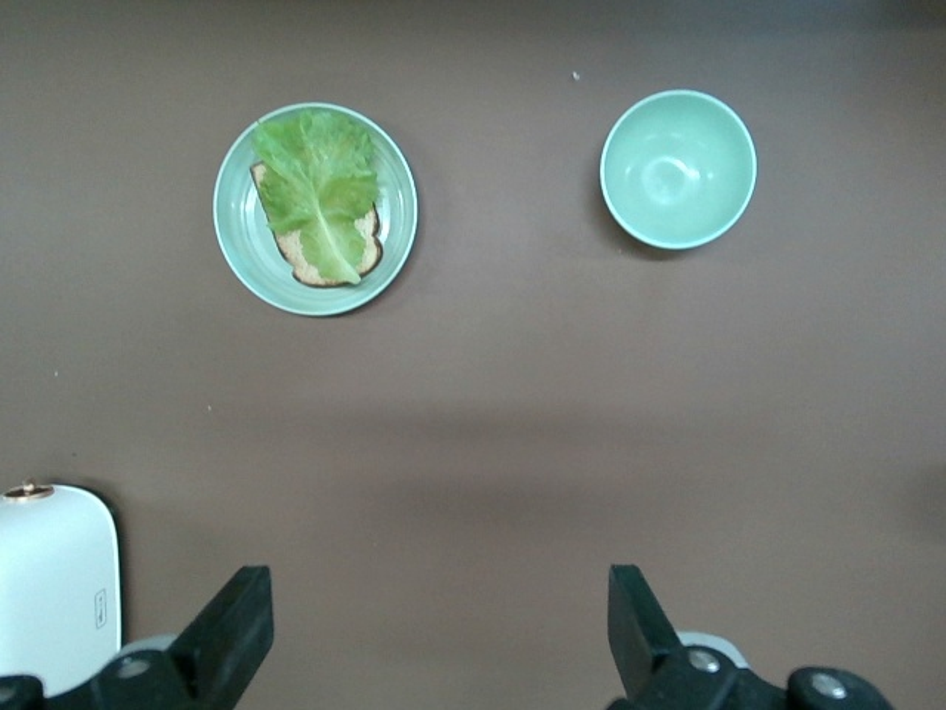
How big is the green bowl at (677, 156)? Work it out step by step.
True span ≈ 13.7 cm
Opposite edges: (678, 90), (678, 249)
Apparent span = 249 - 90 = 159 px
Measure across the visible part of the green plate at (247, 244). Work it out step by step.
True span ≈ 20.0 cm
Opposite edges: (213, 210), (417, 210)
Apparent span = 417 - 213 = 204 px
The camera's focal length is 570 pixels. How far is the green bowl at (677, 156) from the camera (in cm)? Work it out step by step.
Distance from the camera = focal length × true span / apparent span = 570 × 13.7 / 159 = 49.1 cm
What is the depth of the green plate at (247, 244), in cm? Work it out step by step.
Distance from the camera = focal length × true span / apparent span = 570 × 20.0 / 204 = 55.9 cm
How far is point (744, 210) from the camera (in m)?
0.547
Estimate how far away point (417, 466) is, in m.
0.589
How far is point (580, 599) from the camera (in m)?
0.591
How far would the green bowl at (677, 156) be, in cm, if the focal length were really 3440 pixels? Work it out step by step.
Distance from the camera = focal length × true span / apparent span = 3440 × 13.7 / 159 = 296.4 cm
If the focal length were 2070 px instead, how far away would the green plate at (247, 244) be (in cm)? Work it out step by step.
Distance from the camera = focal length × true span / apparent span = 2070 × 20.0 / 204 = 202.9 cm
